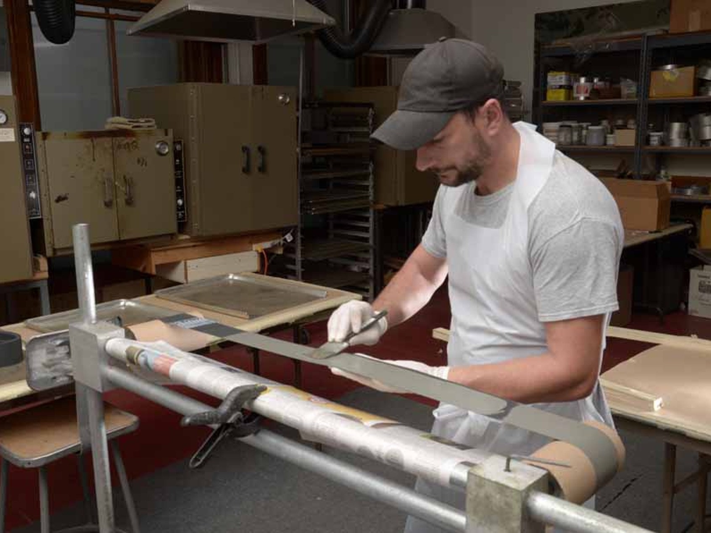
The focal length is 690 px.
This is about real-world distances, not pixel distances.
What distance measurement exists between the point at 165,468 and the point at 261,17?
1953mm

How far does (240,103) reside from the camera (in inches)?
171

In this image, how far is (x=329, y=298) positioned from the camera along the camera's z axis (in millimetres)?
2836

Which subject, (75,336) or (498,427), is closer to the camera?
(75,336)

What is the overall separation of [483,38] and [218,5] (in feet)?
15.6

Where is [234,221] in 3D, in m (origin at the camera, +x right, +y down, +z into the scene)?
(-0.78, -0.29, 4.41)

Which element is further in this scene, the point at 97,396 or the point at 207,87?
the point at 207,87

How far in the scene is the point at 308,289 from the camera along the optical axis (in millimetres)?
2973

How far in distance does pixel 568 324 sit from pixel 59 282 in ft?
13.0

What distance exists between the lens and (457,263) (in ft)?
4.71

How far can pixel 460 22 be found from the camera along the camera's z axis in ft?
21.8

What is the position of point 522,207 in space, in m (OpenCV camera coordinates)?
(0.31, -0.11, 1.27)

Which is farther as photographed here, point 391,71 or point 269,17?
point 391,71

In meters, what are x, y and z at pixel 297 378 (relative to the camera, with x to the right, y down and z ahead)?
(-0.26, 0.51, 3.10)

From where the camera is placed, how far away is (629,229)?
4968 mm

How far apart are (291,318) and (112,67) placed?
2.81 meters

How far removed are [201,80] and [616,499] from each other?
3816 millimetres

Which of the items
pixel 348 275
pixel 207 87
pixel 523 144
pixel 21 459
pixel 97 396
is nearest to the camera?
pixel 97 396

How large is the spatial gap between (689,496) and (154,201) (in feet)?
10.3

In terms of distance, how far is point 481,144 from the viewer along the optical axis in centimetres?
127

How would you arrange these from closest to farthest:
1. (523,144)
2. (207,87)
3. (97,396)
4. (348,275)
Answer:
(97,396) < (523,144) < (207,87) < (348,275)

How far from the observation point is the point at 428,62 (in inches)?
48.6

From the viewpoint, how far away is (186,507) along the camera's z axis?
8.79ft
